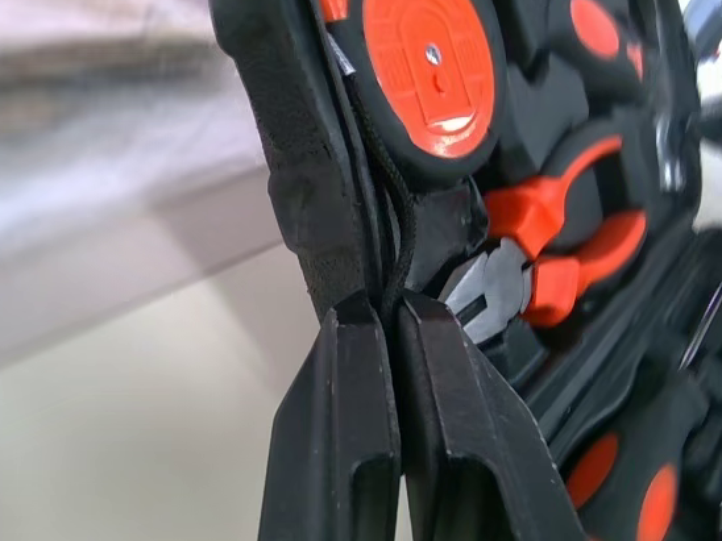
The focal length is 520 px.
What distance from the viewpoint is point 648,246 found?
203mm

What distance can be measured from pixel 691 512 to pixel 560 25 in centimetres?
14.8

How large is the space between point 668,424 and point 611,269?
5.1 cm

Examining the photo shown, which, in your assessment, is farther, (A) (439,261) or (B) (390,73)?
(A) (439,261)

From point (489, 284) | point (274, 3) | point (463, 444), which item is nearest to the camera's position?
point (463, 444)

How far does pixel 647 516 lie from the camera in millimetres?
132

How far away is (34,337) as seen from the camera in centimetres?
14.9

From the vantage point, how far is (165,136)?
23.3 cm

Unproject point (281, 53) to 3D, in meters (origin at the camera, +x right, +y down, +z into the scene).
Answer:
(-0.014, -0.037, 0.089)

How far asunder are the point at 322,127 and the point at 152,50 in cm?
21.5

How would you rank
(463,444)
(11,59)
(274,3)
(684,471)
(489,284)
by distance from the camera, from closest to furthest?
(463,444) → (274,3) → (489,284) → (684,471) → (11,59)

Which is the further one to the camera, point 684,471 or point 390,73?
point 684,471

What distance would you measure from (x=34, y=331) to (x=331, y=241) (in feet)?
0.353

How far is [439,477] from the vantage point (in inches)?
2.37

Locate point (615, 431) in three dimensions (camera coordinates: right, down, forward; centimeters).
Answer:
(7.5, 4.8, 15.4)

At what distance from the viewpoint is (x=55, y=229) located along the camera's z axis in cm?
17.8

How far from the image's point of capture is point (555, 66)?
0.160 meters

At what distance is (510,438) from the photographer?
63 millimetres

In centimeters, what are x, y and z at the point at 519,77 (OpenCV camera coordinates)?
(4.5, -5.5, 14.9)

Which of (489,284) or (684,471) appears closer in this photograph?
(489,284)

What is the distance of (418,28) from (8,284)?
0.143 m

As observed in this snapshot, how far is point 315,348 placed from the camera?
0.075 metres

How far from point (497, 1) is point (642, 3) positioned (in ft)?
0.307
